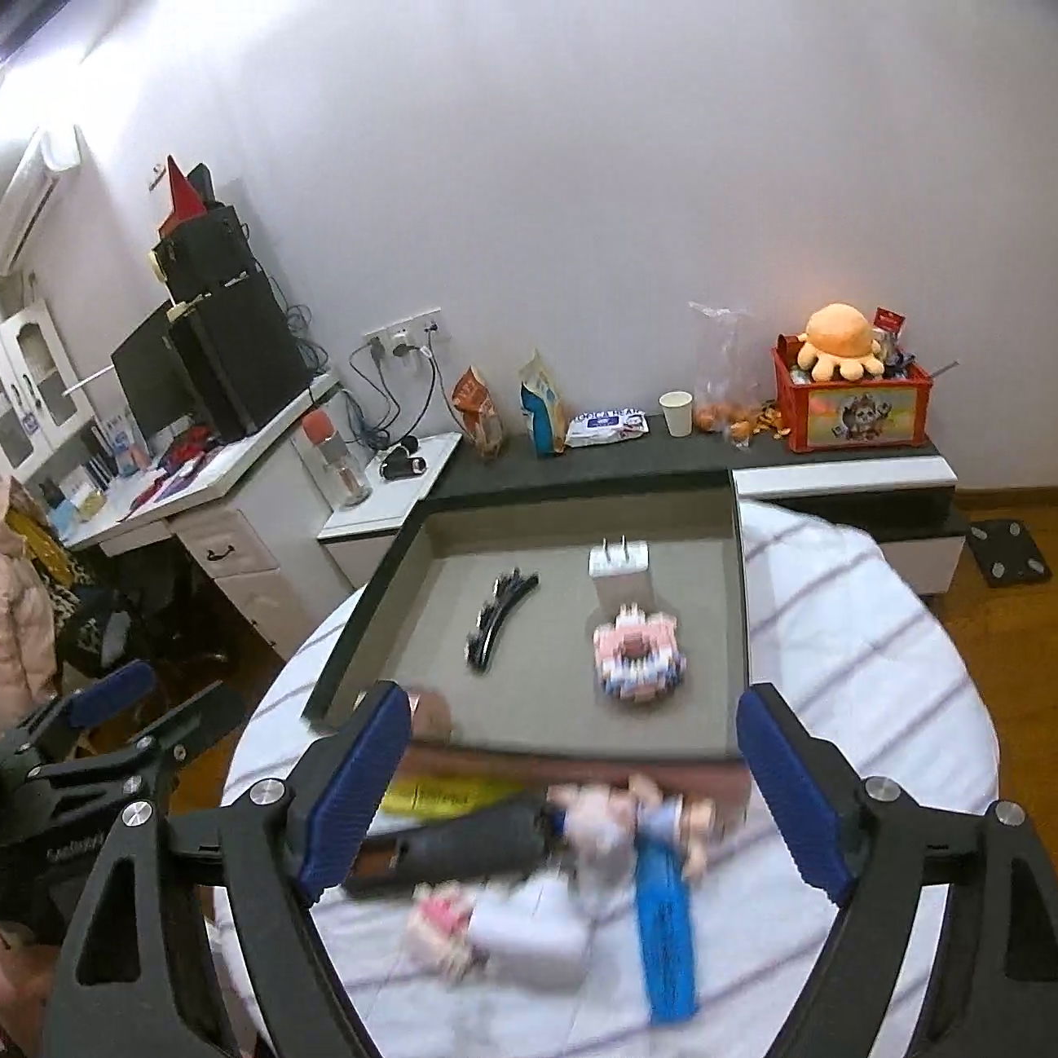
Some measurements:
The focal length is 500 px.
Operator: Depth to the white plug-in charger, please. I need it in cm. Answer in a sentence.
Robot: The white plug-in charger appears at a camera distance of 32.9 cm.
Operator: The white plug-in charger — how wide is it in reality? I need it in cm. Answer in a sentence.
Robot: A grasp on the white plug-in charger requires a jaw opening of about 3.7 cm.
